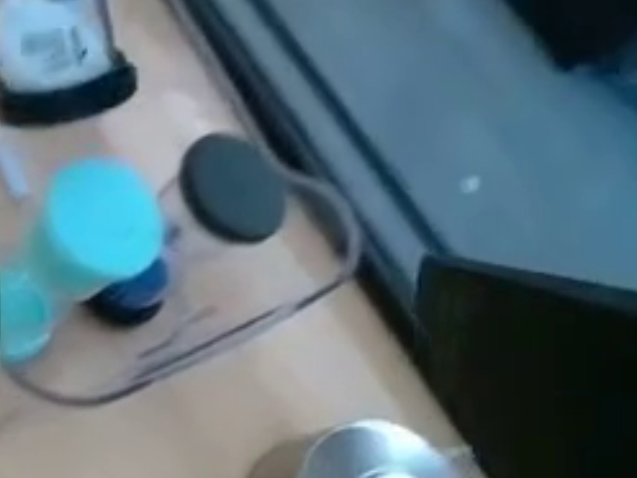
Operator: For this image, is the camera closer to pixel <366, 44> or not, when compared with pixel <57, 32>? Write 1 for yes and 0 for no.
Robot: 0
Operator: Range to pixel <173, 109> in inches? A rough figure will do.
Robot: 18 in, roughly.
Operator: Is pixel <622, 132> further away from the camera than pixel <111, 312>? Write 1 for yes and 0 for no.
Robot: 1
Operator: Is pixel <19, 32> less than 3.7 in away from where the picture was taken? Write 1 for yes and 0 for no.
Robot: 0
